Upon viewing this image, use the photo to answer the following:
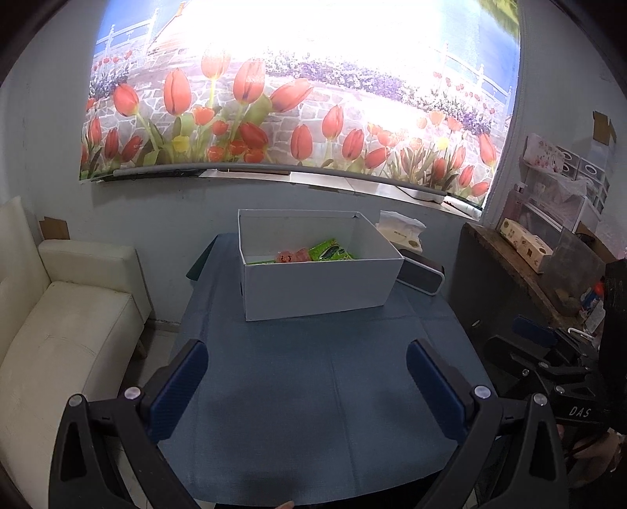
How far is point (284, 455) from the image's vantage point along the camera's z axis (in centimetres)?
23.3

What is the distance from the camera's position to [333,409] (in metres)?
0.295

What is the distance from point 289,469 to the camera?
8.56 inches

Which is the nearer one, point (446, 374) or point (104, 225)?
point (446, 374)

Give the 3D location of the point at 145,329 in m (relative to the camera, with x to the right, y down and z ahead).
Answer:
(-0.805, 0.289, 0.964)

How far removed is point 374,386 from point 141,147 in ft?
2.601

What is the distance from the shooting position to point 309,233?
56.6cm

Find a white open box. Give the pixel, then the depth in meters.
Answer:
(317,287), 0.399 meters

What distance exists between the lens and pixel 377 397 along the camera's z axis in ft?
1.041

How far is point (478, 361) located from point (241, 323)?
0.476 metres

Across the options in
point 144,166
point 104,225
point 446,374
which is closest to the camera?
point 446,374

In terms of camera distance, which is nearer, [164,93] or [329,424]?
[329,424]

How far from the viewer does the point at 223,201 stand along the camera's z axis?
678mm

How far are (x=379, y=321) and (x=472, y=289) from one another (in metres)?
0.867

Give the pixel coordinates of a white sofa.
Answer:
(58,325)

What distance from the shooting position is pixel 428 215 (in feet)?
2.477

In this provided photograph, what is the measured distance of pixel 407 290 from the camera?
0.547 m

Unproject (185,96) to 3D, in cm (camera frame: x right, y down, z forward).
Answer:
(-32.2, -45.0, 44.1)

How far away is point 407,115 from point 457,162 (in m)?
0.265

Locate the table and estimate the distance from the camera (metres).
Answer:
(313, 391), 0.316 metres
